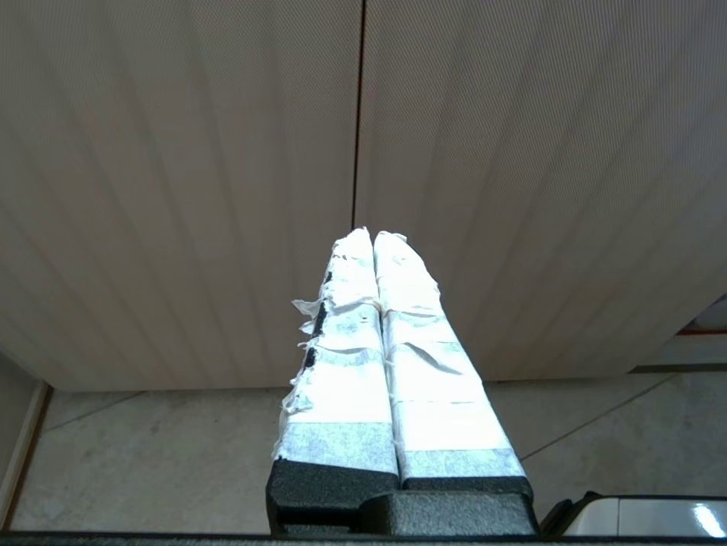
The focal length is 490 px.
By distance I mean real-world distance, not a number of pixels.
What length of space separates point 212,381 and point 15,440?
303 millimetres

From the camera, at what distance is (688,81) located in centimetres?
33.2

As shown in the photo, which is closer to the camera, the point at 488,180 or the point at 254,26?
the point at 254,26

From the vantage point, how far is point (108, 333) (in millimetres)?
561

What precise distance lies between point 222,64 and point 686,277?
514 mm

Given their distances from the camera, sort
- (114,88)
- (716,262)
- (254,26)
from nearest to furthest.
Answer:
(254,26), (114,88), (716,262)

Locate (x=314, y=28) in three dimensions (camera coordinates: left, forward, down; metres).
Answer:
(0.028, 0.278, -0.138)

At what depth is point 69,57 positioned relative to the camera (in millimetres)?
281

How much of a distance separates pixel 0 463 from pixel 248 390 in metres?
0.36

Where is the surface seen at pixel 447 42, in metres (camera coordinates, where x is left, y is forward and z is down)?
(-0.049, 0.293, -0.135)

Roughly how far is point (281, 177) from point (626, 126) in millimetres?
250

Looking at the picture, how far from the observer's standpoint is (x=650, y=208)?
440 millimetres

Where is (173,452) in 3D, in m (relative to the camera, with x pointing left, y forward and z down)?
(0.288, 0.723, 0.272)

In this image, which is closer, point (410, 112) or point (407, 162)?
point (410, 112)

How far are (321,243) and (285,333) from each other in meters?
0.18

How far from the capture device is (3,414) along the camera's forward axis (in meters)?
0.66

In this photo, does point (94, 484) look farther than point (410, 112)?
Yes

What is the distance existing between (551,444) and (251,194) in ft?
2.05

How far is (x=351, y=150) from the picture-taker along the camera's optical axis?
0.36 metres

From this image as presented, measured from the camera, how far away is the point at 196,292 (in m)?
0.50

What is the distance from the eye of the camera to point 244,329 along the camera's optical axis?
0.57 meters

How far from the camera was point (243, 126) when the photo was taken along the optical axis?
1.081 feet

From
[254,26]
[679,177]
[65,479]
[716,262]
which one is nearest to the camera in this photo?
[254,26]
